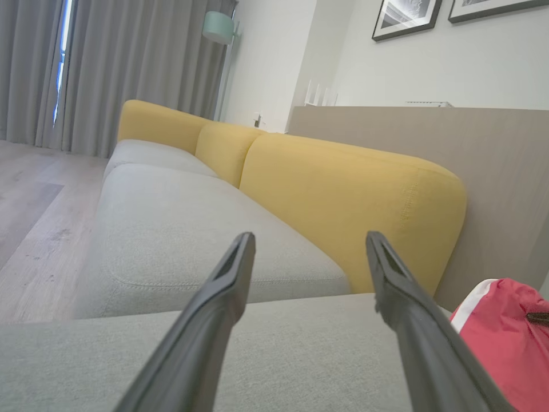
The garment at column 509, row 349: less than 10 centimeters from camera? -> no
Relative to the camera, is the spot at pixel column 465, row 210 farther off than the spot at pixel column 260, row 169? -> no
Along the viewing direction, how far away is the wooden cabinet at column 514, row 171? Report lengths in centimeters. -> 68.6 centimeters
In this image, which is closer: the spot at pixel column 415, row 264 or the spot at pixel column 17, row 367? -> the spot at pixel column 17, row 367
